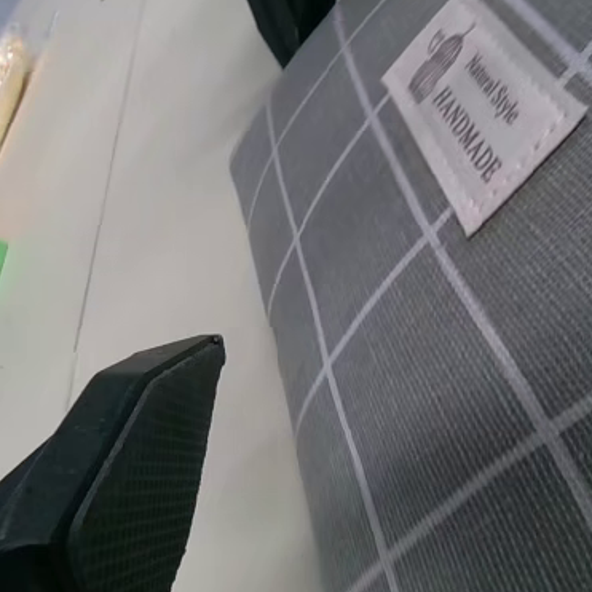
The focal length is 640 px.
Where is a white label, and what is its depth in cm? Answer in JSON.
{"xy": [484, 109], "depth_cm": 12.2}
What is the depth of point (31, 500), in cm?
6.0
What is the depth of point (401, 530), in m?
0.11
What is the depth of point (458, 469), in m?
0.10
